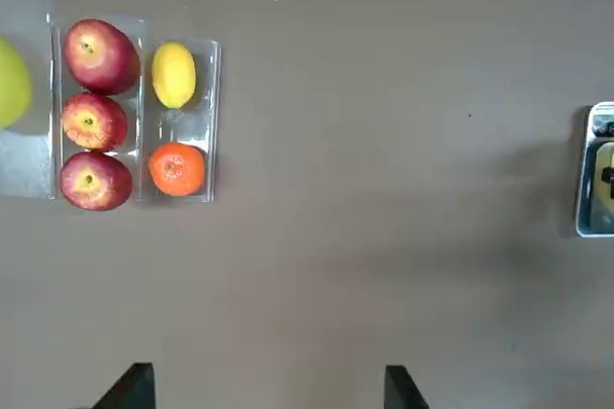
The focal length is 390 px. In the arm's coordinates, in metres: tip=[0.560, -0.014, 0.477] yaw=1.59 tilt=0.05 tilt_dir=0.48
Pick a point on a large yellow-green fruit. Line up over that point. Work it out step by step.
Large yellow-green fruit: at (0, 87)
Spot straight below the gripper: (286, 226)
Gap right in the image ≈ -0.289 m
Gap up in the image ≈ 0.170 m
Image right, in the arm's axes = (cos(yaw), sin(yaw)) = (cos(1.59), sin(1.59)) = (-0.019, 1.000)
Image up, in the arm's axes = (-sin(yaw), cos(yaw)) = (-1.000, -0.019)
Move = gap right × image right + gap up × image up = -0.289 × (-0.019, 1.000) + 0.170 × (-1.000, -0.019) = (-0.165, -0.292) m
Target = tip + move = (0.560, -0.014) + (-0.165, -0.292) = (0.395, -0.306) m
Distance to move = √((-0.165)² + (-0.292)²) = 0.335 m
Lined up already (within 0.02 m)? 0.335 ≥ 0.02, so no
